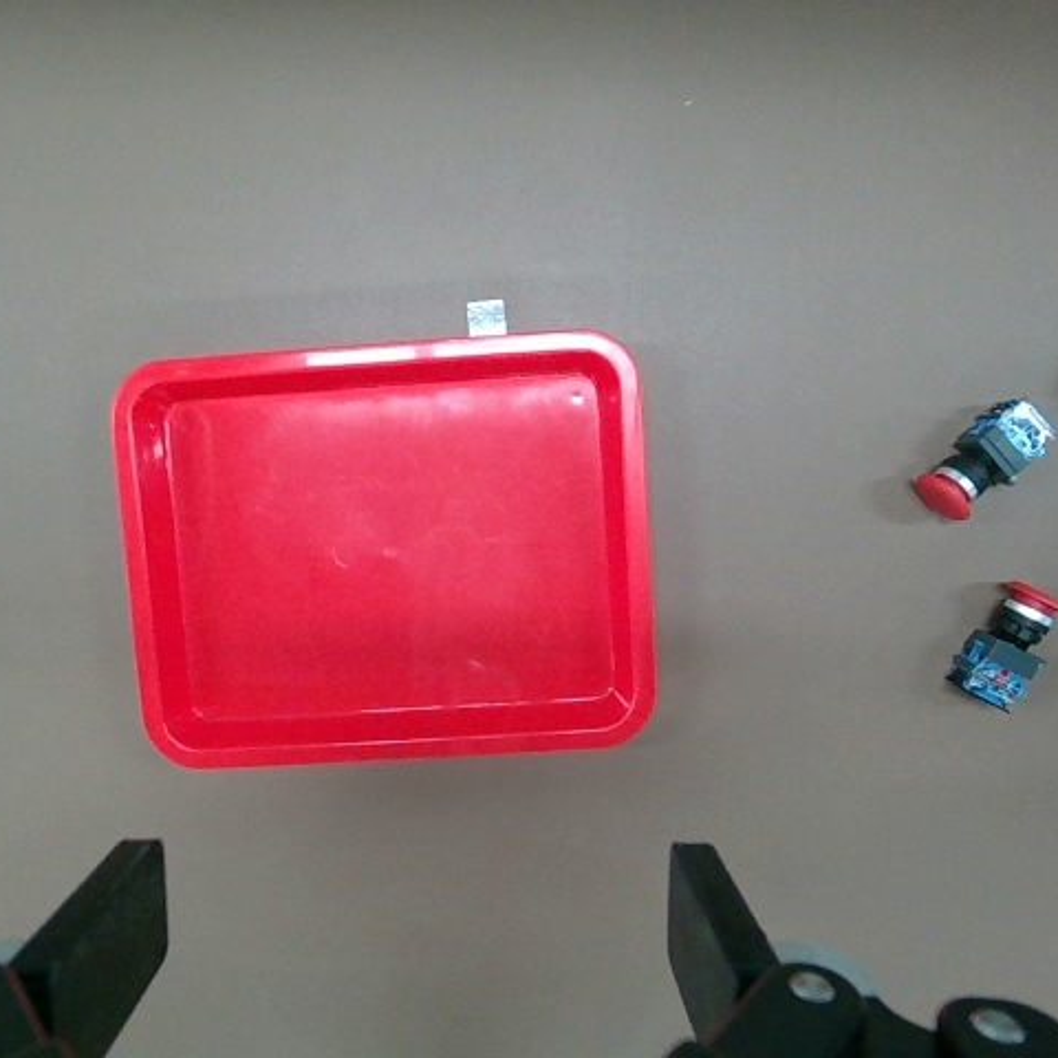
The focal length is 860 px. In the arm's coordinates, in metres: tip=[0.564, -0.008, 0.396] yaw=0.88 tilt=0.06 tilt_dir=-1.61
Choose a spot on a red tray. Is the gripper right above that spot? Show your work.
Red tray: at (135, 554)
Spot straight below the gripper: (486, 557)
Error right in the image ≈ -0.224 m
Error up in the image ≈ 0.010 m
Image right, in the arm's axes = (cos(yaw), sin(yaw)) = (cos(0.88), sin(0.88)) = (0.637, 0.771)
Image up, in the arm's axes = (-sin(yaw), cos(yaw)) = (-0.771, 0.637)
Move = error right * image right + error up * image up = -0.224 * (0.637, 0.771) + 0.010 * (-0.771, 0.637) = (-0.150, -0.166) m
Target = tip + move = (0.564, -0.008) + (-0.150, -0.166) = (0.414, -0.174) m
Length of the move = sqrt((-0.150)^2 + (-0.166)^2) = 0.224 m
Lined up (within 0.02 m)? 0.224 >= 0.02, so no
